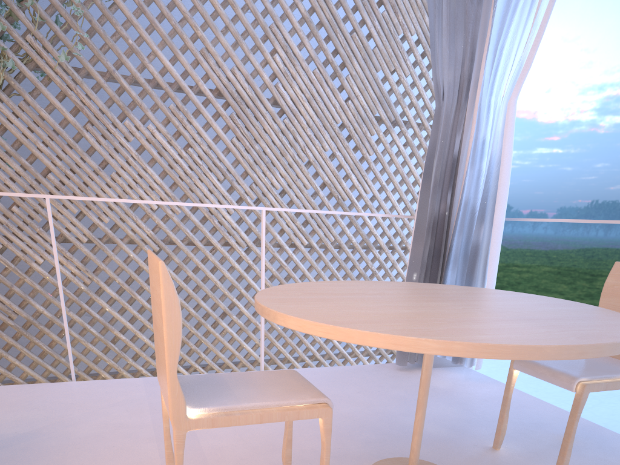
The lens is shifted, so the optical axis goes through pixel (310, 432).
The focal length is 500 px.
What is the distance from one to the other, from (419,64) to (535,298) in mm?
3002

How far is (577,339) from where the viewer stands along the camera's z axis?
0.61 metres

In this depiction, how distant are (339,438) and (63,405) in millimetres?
705

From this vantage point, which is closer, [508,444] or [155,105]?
[508,444]

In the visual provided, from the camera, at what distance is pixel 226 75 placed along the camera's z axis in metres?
2.68

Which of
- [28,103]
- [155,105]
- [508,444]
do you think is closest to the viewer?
[508,444]

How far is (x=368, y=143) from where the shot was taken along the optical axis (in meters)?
3.17

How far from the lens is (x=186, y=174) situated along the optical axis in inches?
111

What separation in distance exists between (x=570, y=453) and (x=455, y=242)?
0.86 m

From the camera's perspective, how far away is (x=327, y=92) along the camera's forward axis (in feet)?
9.65

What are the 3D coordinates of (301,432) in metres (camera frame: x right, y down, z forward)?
(-0.02, 0.00, 1.17)

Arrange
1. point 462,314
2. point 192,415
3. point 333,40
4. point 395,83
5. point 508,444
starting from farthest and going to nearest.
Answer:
point 395,83 > point 333,40 > point 508,444 > point 462,314 > point 192,415

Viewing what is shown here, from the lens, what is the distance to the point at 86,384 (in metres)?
1.42

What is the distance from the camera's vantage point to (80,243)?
2660 millimetres

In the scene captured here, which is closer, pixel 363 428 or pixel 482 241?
pixel 363 428

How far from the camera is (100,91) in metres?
3.50

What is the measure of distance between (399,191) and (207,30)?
184cm

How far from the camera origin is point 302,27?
149 inches

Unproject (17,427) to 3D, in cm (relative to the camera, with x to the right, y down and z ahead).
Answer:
(-66, -1, 112)

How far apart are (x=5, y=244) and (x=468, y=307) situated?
2.58 meters

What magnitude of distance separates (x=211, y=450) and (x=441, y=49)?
125 cm

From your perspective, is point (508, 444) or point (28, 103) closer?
point (508, 444)

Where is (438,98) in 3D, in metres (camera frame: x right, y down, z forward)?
(0.36, -0.94, 1.40)
